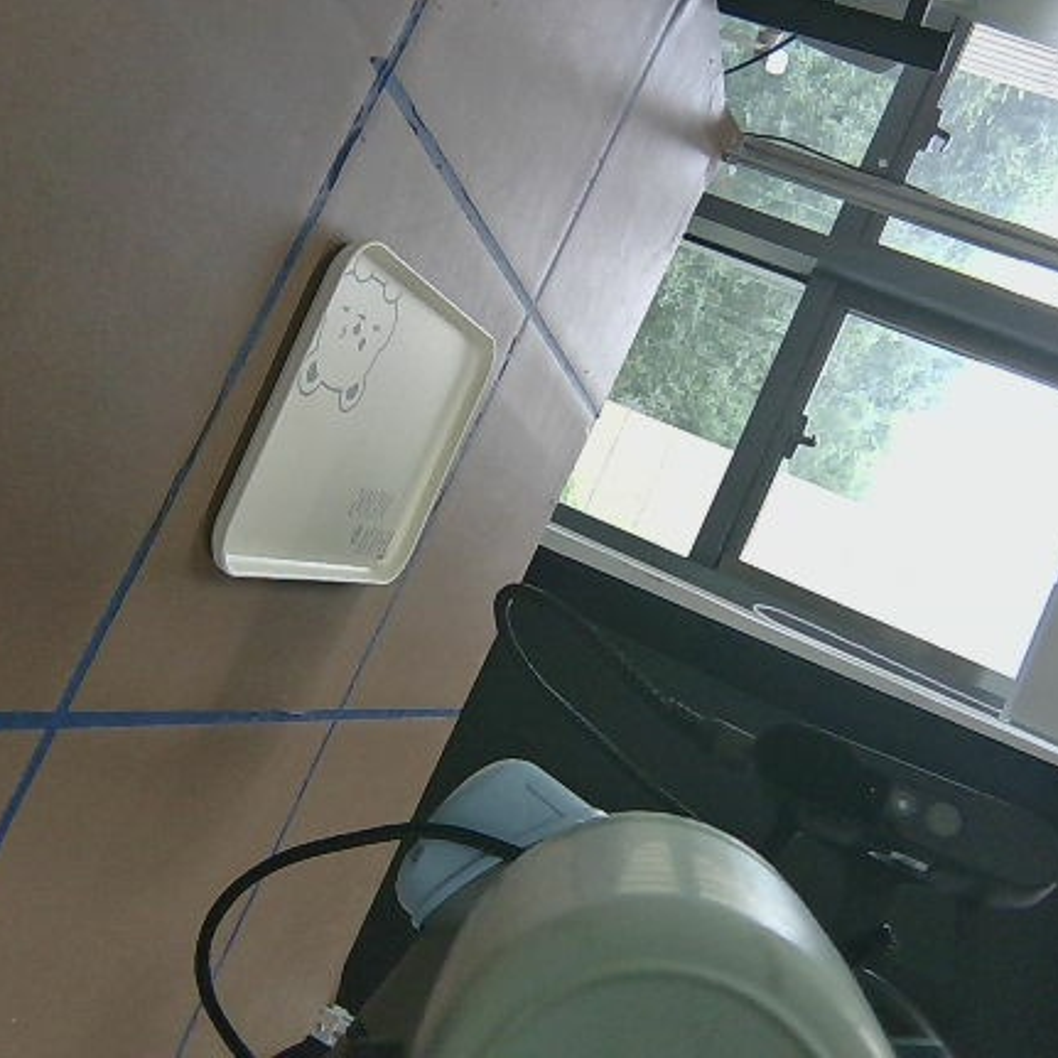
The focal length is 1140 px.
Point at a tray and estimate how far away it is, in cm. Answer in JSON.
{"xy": [369, 418], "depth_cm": 80.4}
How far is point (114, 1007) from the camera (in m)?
0.798
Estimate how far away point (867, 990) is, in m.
0.318
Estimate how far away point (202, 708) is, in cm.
74.1
